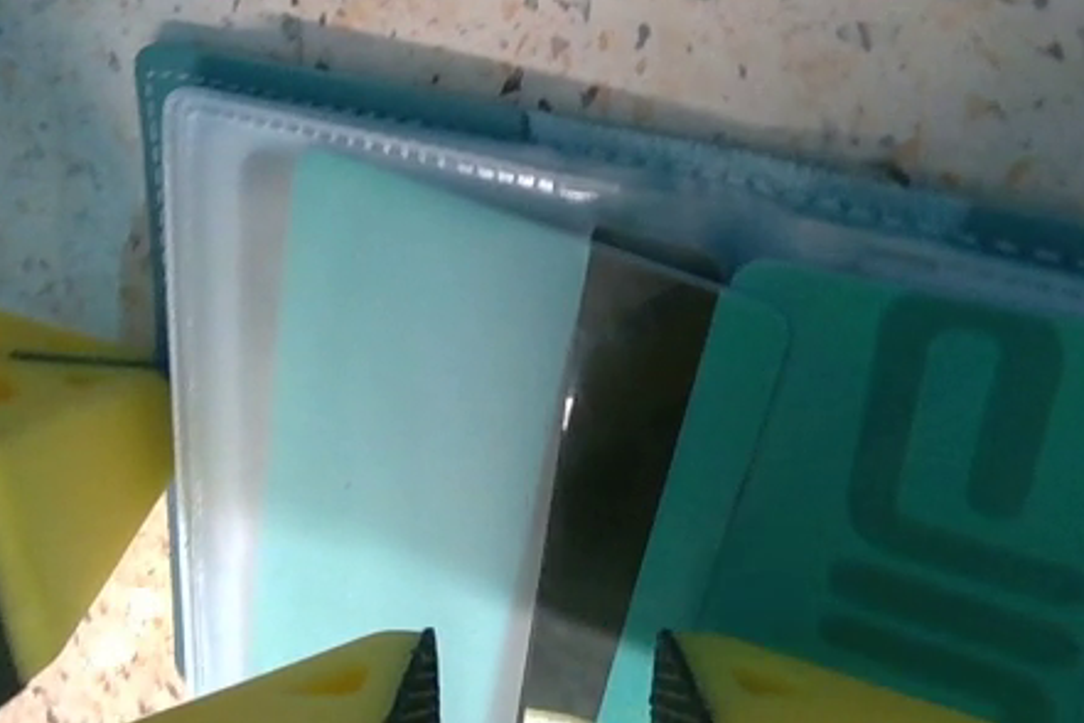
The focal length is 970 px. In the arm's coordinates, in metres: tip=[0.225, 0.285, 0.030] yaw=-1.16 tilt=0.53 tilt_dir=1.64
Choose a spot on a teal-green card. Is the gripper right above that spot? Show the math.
Teal-green card: pixel (947, 510)
Going straight down, the gripper lands at: (603, 614)
Offset right in the picture: about 0.033 m
Offset up in the picture: about 0.021 m
Picture right, in the arm's axes = (cos(yaw), sin(yaw)) = (cos(-1.16), sin(-1.16)) = (0.399, -0.917)
Picture up, in the arm's axes = (-sin(yaw), cos(yaw)) = (0.917, 0.399)
Move = offset right * picture right + offset up * picture up = 0.033 * (0.399, -0.917) + 0.021 * (0.917, 0.399) = (0.032, -0.022) m
New position = tip + move = (0.225, 0.285) + (0.032, -0.022) = (0.257, 0.263) m
Length of the move = sqrt(0.032^2 + (-0.022)^2) = 0.039 m
Lined up (within 0.02 m)? 0.039 >= 0.02, so no
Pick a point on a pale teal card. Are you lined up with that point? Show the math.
Pale teal card: pixel (406, 387)
Going straight down, the gripper lands at: (603, 614)
Offset right in the picture: about -0.025 m
Offset up in the picture: about 0.022 m
Picture right, in the arm's axes = (cos(yaw), sin(yaw)) = (cos(-1.16), sin(-1.16)) = (0.399, -0.917)
Picture up, in the arm's axes = (-sin(yaw), cos(yaw)) = (0.917, 0.399)
Move = offset right * picture right + offset up * picture up = -0.025 * (0.399, -0.917) + 0.022 * (0.917, 0.399) = (0.010, 0.032) m
New position = tip + move = (0.225, 0.285) + (0.010, 0.032) = (0.235, 0.317) m
Length of the move = sqrt(0.010^2 + 0.032^2) = 0.034 m
Lined up (within 0.02 m)? 0.034 >= 0.02, so no
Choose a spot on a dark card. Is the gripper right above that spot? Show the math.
Dark card: pixel (608, 436)
Going straight down, the gripper lands at: (603, 614)
Offset right in the picture: about 0.001 m
Offset up in the picture: about 0.022 m
Picture right, in the arm's axes = (cos(yaw), sin(yaw)) = (cos(-1.16), sin(-1.16)) = (0.399, -0.917)
Picture up, in the arm's axes = (-sin(yaw), cos(yaw)) = (0.917, 0.399)
Move = offset right * picture right + offset up * picture up = 0.001 * (0.399, -0.917) + 0.022 * (0.917, 0.399) = (0.021, 0.008) m
New position = tip + move = (0.225, 0.285) + (0.021, 0.008) = (0.246, 0.293) m
Length of the move = sqrt(0.021^2 + 0.008^2) = 0.022 m
Lined up (within 0.02 m)? 0.022 >= 0.02, so no
